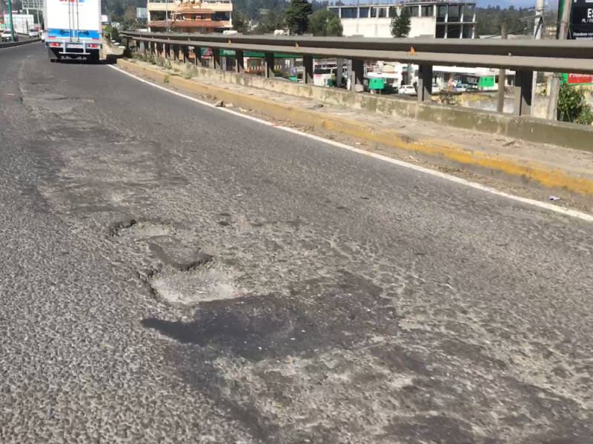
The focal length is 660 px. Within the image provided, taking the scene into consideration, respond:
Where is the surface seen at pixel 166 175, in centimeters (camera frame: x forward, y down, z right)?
(660, -47, -130)

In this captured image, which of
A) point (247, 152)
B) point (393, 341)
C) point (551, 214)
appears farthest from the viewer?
point (247, 152)

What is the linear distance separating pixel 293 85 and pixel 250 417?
33.5ft

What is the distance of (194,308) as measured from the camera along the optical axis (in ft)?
11.9

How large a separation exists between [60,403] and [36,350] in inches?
19.9

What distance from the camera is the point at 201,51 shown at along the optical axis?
21234 millimetres

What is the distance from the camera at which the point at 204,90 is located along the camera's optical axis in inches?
564

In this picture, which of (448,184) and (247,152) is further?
(247,152)

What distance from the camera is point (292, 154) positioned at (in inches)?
304

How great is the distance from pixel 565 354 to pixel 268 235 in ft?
7.47

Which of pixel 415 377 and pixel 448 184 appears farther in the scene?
pixel 448 184

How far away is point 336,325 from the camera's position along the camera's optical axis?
134 inches

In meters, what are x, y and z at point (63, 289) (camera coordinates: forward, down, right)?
(3.79, 0.39, -1.34)

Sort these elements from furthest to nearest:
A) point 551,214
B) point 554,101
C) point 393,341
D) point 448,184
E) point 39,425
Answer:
1. point 554,101
2. point 448,184
3. point 551,214
4. point 393,341
5. point 39,425

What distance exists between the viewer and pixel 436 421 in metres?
2.63

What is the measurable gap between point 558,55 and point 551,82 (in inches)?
528

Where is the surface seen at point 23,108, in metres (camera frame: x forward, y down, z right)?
(11.09, -1.91, -4.59)

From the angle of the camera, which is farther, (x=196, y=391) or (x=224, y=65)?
(x=224, y=65)

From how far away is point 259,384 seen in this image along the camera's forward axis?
2.87 metres

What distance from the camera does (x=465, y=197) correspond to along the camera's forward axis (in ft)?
19.4

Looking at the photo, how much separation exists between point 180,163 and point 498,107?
4209 millimetres

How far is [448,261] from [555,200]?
209 centimetres

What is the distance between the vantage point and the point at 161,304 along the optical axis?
365 cm
